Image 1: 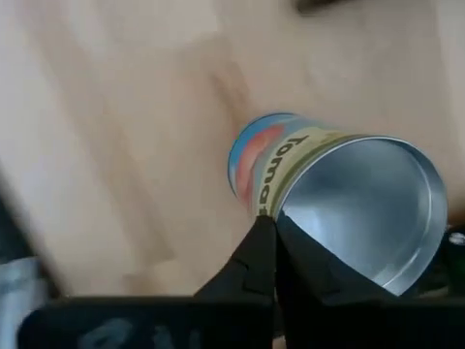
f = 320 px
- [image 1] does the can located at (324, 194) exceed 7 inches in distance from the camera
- no
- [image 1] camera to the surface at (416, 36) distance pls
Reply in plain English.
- Relative to the camera, the surface at (416, 36) sits at a depth of 8.1 inches.
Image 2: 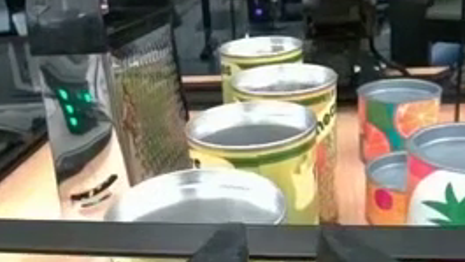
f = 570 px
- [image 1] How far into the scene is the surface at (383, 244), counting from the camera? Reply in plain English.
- From where the picture was taken, the surface at (383, 244) is about 5.3 inches away.
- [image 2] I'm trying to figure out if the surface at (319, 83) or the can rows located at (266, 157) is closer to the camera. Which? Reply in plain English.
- Comparing the surface at (319, 83) and the can rows located at (266, 157), the smaller distance from the camera belongs to the can rows located at (266, 157).
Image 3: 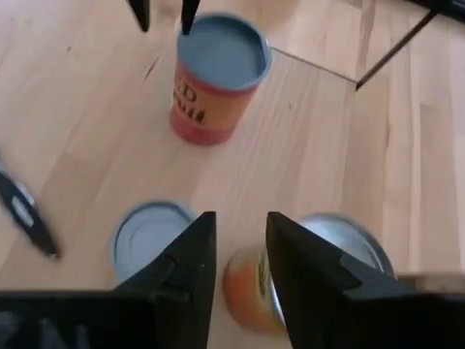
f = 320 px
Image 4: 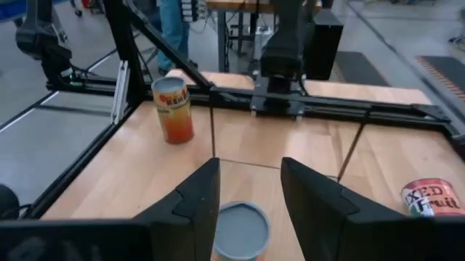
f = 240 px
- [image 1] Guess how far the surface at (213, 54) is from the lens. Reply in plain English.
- The surface at (213, 54) is at a depth of 8.2 inches.
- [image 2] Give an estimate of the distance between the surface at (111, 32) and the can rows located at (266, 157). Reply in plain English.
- From the surface at (111, 32) to the can rows located at (266, 157) it is 5.3 inches.
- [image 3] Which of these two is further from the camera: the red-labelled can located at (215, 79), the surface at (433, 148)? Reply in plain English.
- Comparing the surface at (433, 148) and the red-labelled can located at (215, 79), the more distant object is the surface at (433, 148).
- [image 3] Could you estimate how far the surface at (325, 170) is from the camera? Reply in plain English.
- Along the camera's viewing axis, the surface at (325, 170) is 11.7 inches out.
